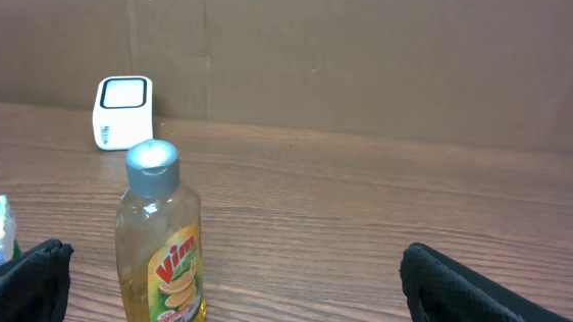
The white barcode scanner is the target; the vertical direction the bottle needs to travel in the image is up.
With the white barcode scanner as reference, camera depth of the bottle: closer.
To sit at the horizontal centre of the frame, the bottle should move right.
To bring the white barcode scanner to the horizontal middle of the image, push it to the right.
